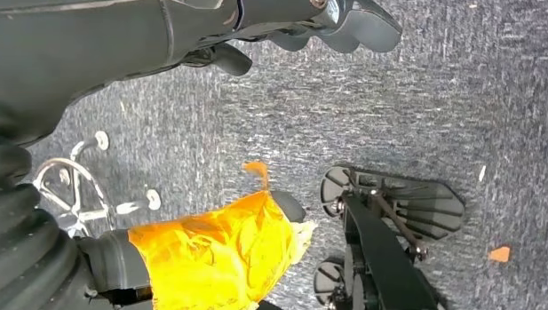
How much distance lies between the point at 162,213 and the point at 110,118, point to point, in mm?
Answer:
273
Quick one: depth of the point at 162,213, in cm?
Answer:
93.5
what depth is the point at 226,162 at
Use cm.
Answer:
81.9
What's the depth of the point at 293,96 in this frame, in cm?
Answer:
71.4
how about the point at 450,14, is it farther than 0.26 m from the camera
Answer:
Yes
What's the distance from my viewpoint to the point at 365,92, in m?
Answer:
0.645
